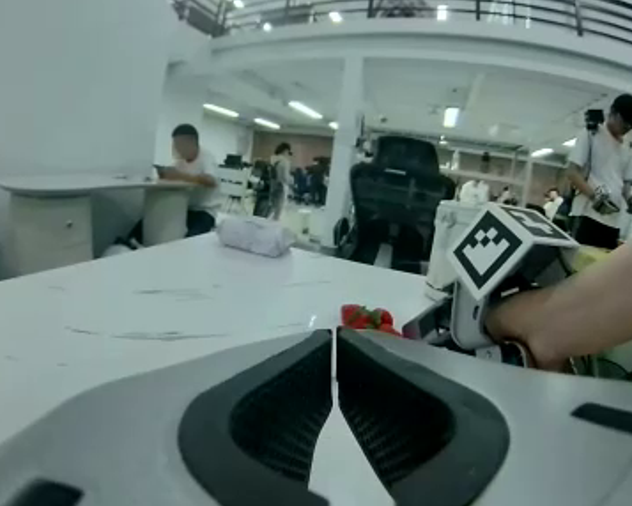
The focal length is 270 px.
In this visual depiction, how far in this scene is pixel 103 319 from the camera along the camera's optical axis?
0.289 m

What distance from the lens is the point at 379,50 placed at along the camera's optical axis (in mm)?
2507

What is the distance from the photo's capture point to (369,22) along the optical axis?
2.373 metres

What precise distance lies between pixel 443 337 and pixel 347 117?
309.2cm

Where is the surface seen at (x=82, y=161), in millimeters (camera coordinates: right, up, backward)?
(-1475, 501, -1307)

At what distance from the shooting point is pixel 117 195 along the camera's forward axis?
5.302 feet

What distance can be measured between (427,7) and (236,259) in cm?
388.4

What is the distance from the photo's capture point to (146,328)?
11.74 inches

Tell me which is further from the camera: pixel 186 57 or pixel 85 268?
pixel 186 57

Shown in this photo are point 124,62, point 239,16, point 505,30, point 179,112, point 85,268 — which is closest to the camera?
point 85,268

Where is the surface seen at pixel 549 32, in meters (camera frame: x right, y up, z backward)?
(2.542, 2.223, -1.655)

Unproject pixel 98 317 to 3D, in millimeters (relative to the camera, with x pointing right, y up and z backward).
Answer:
(-271, -92, -289)

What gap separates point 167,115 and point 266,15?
260.8 centimetres

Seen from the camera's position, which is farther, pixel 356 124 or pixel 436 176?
pixel 356 124

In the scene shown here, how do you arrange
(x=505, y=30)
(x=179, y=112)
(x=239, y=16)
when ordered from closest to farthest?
(x=505, y=30)
(x=239, y=16)
(x=179, y=112)

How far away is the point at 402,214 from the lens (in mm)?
1234

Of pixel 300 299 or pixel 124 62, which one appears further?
pixel 124 62

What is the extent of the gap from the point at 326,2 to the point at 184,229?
370.4cm

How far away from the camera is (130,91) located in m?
1.432

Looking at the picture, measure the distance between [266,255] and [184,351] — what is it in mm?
346

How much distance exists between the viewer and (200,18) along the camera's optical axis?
3.188 metres

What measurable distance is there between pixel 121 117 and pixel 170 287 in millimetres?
1797

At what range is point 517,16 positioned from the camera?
1.937 metres
